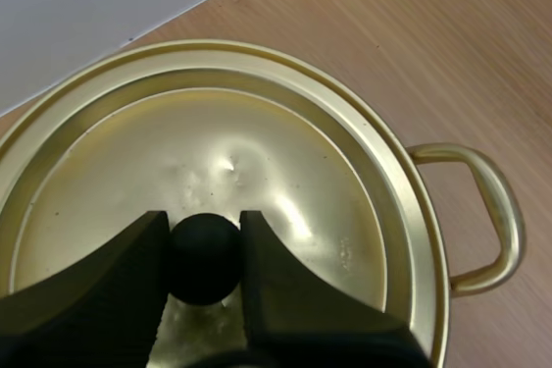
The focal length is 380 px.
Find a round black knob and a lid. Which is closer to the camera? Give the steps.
Round black knob: at (205, 240), depth ≈ 11.6 cm
Lid: at (181, 128), depth ≈ 14.5 cm
Compare the depths: 11.6 < 14.5
Closer: round black knob
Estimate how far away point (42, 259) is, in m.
0.13
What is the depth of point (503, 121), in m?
0.23
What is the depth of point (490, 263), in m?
0.21
